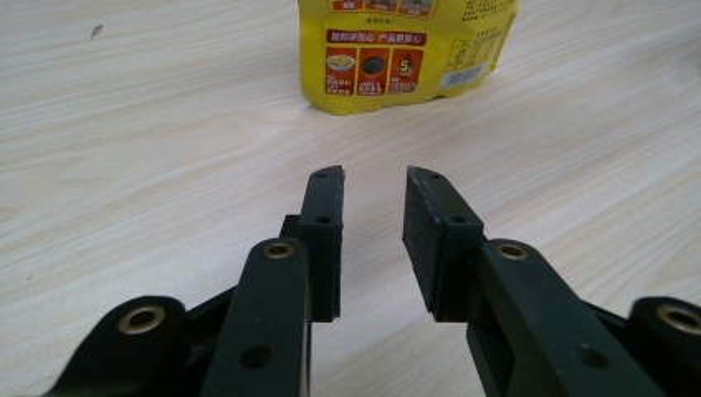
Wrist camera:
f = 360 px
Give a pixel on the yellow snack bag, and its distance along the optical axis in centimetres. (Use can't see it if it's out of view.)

column 405, row 50, 19.1 centimeters

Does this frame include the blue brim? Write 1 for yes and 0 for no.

0

